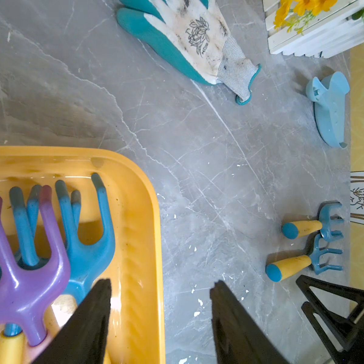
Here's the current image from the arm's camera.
Query: Is the storage box located at x=154, y=220 beyond where the jaws end up after a 100 millimetres advance along their pointing direction? Return a boolean.
Result: False
Query: how far left or right do the fingers have to go to be in line with the storage box located at x=154, y=220
Use millimeters. Roughly is fine. Count right as positive.
Result: -2
